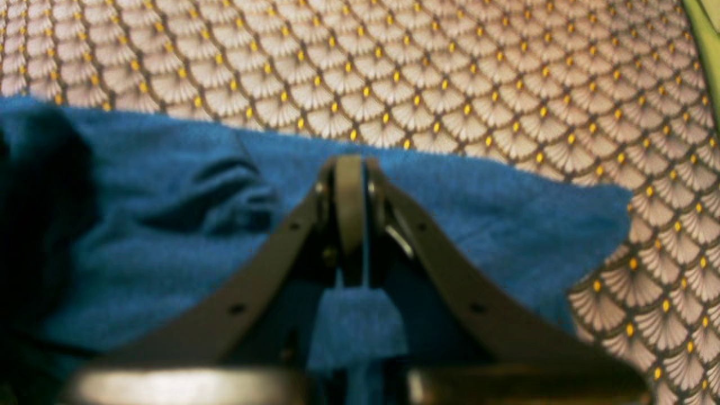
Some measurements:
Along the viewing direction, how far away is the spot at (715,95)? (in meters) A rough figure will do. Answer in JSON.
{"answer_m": 0.24}
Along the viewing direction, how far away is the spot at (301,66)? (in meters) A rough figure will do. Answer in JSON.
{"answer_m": 0.24}
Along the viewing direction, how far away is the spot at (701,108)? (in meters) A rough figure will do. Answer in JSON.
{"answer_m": 0.24}
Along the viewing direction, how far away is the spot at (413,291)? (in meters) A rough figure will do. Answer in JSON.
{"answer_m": 0.08}
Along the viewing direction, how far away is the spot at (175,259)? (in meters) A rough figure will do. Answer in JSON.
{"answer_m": 0.17}
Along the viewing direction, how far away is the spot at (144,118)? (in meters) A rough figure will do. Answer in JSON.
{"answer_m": 0.20}
